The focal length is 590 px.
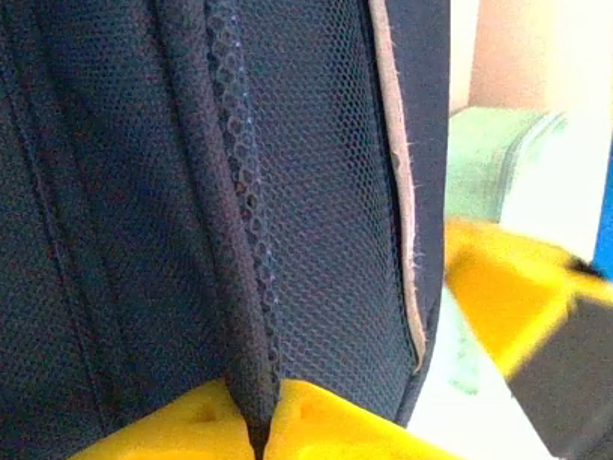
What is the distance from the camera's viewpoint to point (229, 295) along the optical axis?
76mm

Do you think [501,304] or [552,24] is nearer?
[501,304]

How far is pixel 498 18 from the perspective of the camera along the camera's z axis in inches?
25.43

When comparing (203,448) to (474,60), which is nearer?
(203,448)

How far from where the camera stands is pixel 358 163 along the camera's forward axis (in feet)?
0.371

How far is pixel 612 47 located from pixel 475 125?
0.645 feet

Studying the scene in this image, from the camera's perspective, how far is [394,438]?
0.075 meters

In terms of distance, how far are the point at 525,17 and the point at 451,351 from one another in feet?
1.201

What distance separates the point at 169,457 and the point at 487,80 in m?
0.660

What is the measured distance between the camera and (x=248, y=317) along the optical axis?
0.251 feet

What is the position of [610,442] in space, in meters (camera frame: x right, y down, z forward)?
(0.094, 0.066, 0.195)

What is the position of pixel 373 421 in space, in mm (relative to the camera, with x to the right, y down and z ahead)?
(8, 25, 79)

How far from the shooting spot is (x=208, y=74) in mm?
70

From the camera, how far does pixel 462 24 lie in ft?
1.853

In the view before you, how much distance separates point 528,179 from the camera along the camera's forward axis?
48.3 cm

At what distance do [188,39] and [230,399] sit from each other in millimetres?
50

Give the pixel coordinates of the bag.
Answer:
(74, 169)

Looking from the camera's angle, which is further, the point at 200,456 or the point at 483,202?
the point at 483,202
